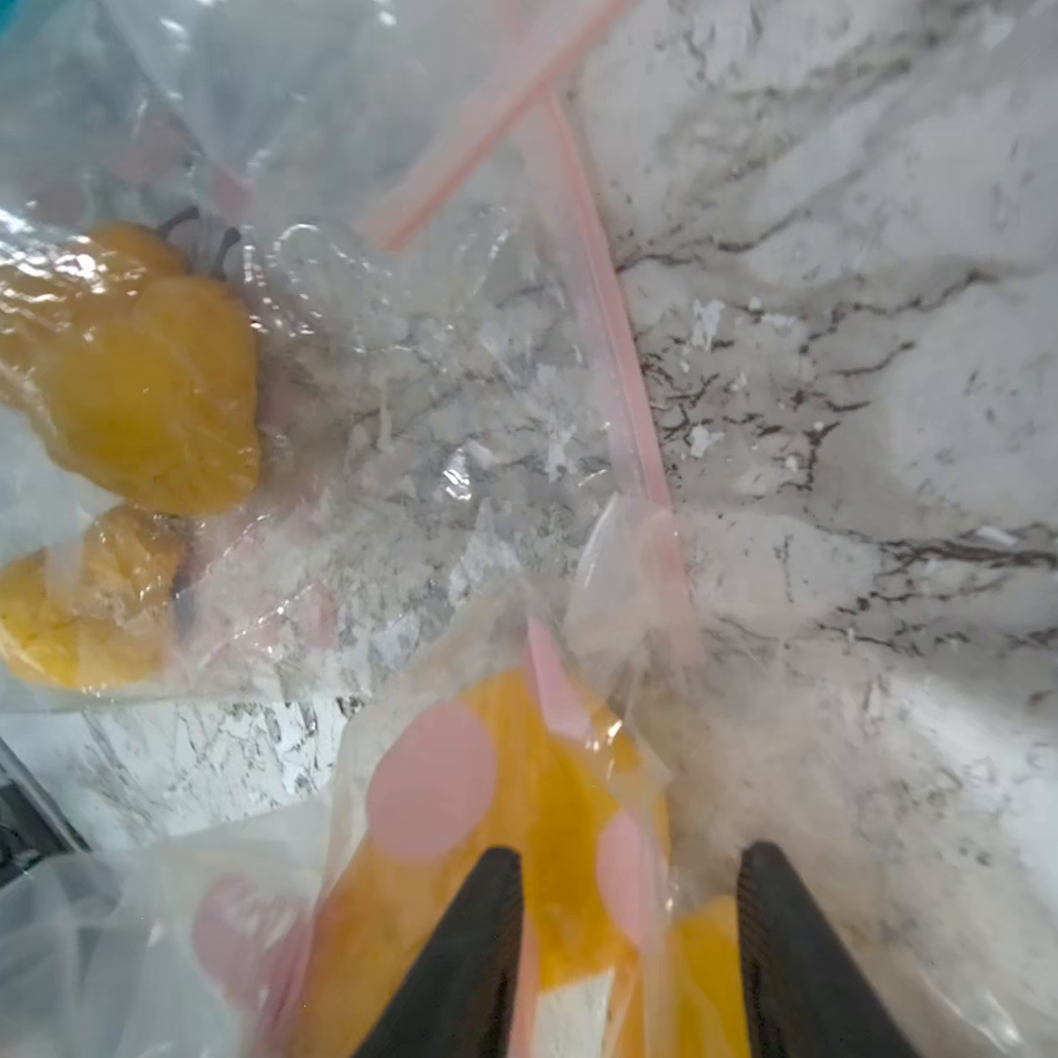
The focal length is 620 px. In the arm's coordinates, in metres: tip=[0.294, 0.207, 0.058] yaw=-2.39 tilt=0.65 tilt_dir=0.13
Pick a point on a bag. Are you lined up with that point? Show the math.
Bag: pixel (233, 430)
Where the gripper would land if lowered vertically: (753, 734)
Offset right in the image ~ -0.188 m
Offset up in the image ~ 0.070 m
Image right, in the arm's axes = (cos(yaw), sin(yaw)) = (cos(-2.39), sin(-2.39)) = (-0.731, -0.683)
Image up, in the arm's axes = (-sin(yaw), cos(yaw)) = (0.683, -0.731)
Move = offset right * image right + offset up * image up = -0.188 * (-0.731, -0.683) + 0.070 * (0.683, -0.731) = (0.185, 0.077) m
Goal = tip + move = (0.294, 0.207) + (0.185, 0.077) = (0.479, 0.284) m
Distance to move = sqrt(0.185**2 + 0.077**2) = 0.200 m
Lined up (within 0.02 m)? 0.200 >= 0.02, so no
